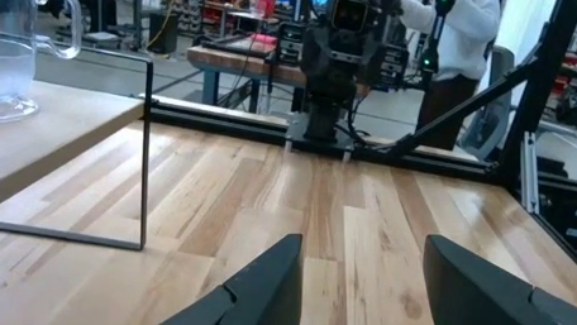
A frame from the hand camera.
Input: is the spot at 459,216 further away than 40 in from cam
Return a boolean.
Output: False
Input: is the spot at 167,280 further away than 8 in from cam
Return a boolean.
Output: True
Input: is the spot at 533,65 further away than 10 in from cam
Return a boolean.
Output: True
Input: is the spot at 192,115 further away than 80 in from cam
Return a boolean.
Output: False
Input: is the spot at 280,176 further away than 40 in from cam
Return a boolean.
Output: False
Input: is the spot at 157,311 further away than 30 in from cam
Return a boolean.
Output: False
